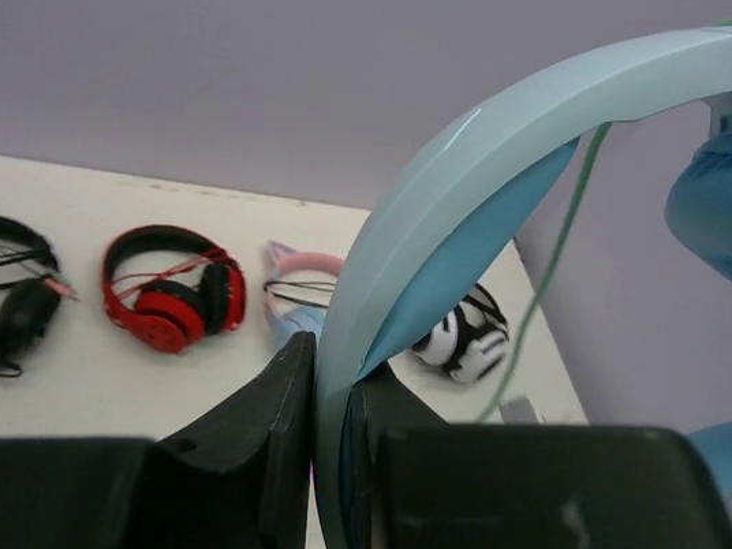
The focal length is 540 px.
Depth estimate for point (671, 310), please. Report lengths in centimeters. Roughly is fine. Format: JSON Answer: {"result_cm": 83}
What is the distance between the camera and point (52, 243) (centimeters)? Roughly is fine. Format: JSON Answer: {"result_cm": 66}
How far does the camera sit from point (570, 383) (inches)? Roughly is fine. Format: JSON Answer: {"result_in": 36}
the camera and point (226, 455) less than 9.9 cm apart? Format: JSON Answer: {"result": true}
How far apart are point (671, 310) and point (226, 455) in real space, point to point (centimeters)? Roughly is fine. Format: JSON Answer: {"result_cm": 91}
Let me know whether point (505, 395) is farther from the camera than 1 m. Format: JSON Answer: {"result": false}
